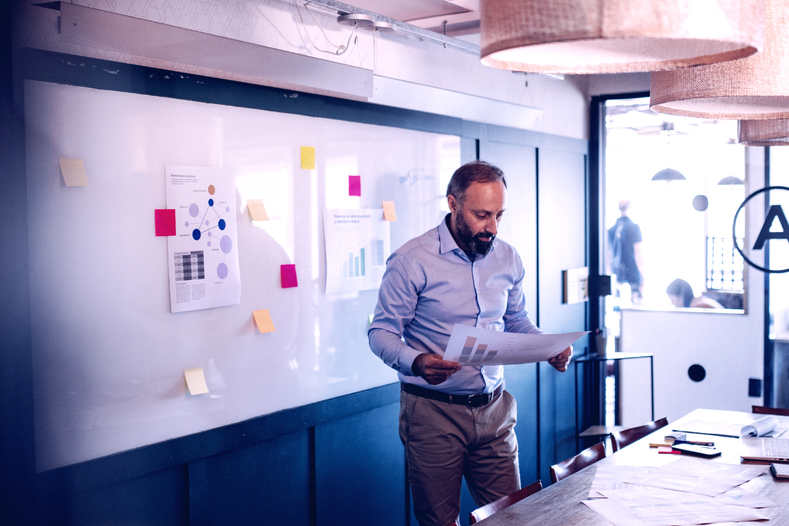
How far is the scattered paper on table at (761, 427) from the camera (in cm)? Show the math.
Edge pixels: (739, 436), (778, 420)
Real size: about 18.7 cm
Size in the image = sqrt((778 - 739)^2 + (436 - 420)^2) = 42 px
Focal length: about 740 px
Distance from the camera = focal length * real size / size in the image = 740 * 18.7 / 42 = 329.5 cm
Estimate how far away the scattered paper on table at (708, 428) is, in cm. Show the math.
Edge pixels: (673, 427), (740, 434)
Real size: about 30.8 cm
Size in the image = sqrt((740 - 673)^2 + (434 - 427)^2) = 67 px
Distance from the camera = focal length * real size / size in the image = 740 * 30.8 / 67 = 340.2 cm
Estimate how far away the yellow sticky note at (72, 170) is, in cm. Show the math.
Edge pixels: (59, 159), (87, 185)
Real size: about 12.6 cm
Size in the image = sqrt((87 - 59)^2 + (185 - 159)^2) = 38 px
Distance from the camera = focal length * real size / size in the image = 740 * 12.6 / 38 = 245.4 cm
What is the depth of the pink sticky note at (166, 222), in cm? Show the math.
Edge pixels: (165, 209), (165, 236)
Real size: about 9.7 cm
Size in the image = 236 - 209 = 27 px
Distance from the camera = focal length * real size / size in the image = 740 * 9.7 / 27 = 265.9 cm
